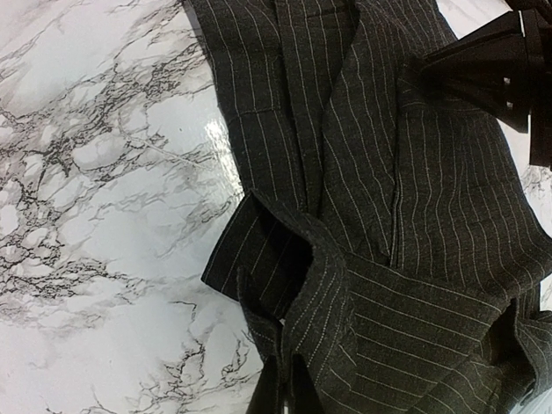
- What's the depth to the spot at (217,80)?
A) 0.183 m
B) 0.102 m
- A
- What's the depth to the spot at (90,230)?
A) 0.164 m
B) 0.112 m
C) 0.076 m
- A
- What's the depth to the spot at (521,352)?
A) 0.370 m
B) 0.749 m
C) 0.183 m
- C
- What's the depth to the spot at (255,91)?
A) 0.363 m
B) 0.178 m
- B
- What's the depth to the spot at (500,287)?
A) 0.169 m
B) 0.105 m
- A
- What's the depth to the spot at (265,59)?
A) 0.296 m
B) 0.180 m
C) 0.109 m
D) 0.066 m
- B
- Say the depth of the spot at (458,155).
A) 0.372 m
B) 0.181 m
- B
